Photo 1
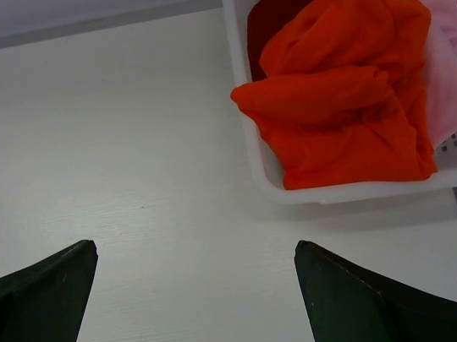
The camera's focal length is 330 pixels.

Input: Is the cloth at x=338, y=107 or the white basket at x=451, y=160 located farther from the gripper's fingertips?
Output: white basket
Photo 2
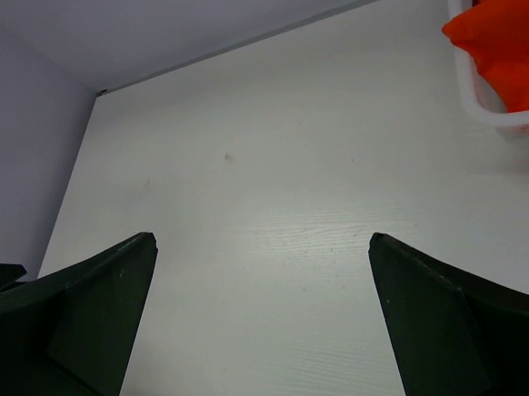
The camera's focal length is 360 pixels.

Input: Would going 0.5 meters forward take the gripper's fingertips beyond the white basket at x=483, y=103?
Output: Yes
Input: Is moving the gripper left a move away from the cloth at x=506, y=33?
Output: Yes
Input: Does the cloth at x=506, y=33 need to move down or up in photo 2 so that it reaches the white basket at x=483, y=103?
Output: down
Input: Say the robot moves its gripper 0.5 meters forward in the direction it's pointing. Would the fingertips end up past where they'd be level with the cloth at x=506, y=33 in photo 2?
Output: Yes
